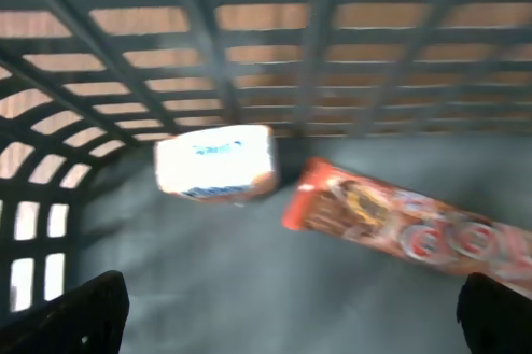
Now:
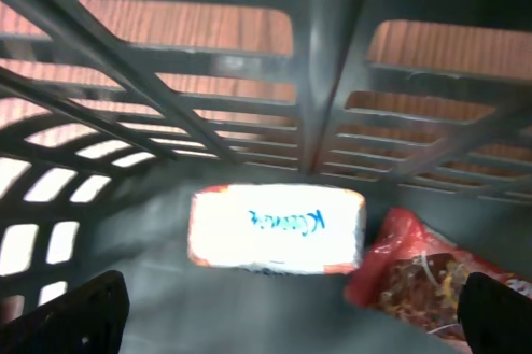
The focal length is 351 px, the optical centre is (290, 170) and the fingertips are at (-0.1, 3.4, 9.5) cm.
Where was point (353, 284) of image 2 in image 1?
[289, 214]
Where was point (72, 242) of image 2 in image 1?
[65, 221]
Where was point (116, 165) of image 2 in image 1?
[94, 154]
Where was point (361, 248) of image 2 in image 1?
[274, 160]
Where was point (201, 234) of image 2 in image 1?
[165, 169]
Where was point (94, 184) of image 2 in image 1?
[78, 172]
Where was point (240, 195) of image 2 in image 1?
[187, 141]
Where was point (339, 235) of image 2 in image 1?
[257, 155]
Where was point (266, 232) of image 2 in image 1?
[207, 158]
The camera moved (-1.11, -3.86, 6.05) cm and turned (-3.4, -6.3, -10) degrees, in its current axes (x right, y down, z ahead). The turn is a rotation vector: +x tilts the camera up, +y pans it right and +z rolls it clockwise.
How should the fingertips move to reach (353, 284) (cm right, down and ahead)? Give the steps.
In image 1: (289, 214)
Lens distortion: small
Corrected for the turn = (289, 214) rotated by (3.4, 6.3, 10) degrees = (322, 196)
Shift in y = 196 − 284 = -88 px
Pixels from centre = 196 − 170 = 26 px
Depth = (focal length × move down − pixels from centre × move ahead) / shift = (351 × (-3.86) − 26 × 6.05) / (-88) = (-1354.86 − 157.3) / (-88) = -1512.16 / (-88) = 17.2 cm
Right of the camera = (x − centre x) × depth / focal length = (353 − 290) × 17.2 / 351 = 3.1 cm
Down from the camera = (y − centre y) × depth / focal length = (284 − 170) × 17.2 / 351 = 5.6 cm
Offset = (right, down, depth) − fingertips = (3.1, 5.6, 17.2) − (-0.1, 3.4, 9.5) = (3.2, 2.2, 7.7) cm
Is that point where the fingertips would close? no
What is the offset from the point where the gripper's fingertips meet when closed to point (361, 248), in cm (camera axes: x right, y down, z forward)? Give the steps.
In image 1: (274, 160)
Lens distortion: small
Corrected for the turn = (274, 160) rotated by (3.4, 6.3, 10) degrees = (316, 140)
Shift in y = 140 − 248 = -108 px
Pixels from centre = 140 − 170 = -30 px
Depth = (focal length × move down − pixels from centre × move ahead) / shift = (351 × (-3.86) − (-30) × 6.05) / (-108) = (-1354.86 − (-181.5)) / (-108) = -1173.36 / (-108) = 10.9 cm
Right of the camera = (x − centre x) × depth / focal length = (361 − 290) × 10.9 / 351 = 2.2 cm
Down from the camera = (y − centre y) × depth / focal length = (248 − 170) × 10.9 / 351 = 2.4 cm
Offset = (right, down, depth) − fingertips = (2.2, 2.4, 10.9) − (-0.1, 3.4, 9.5) = (2.3, -1.0, 1.4) cm
Is that point where the fingertips would close? no
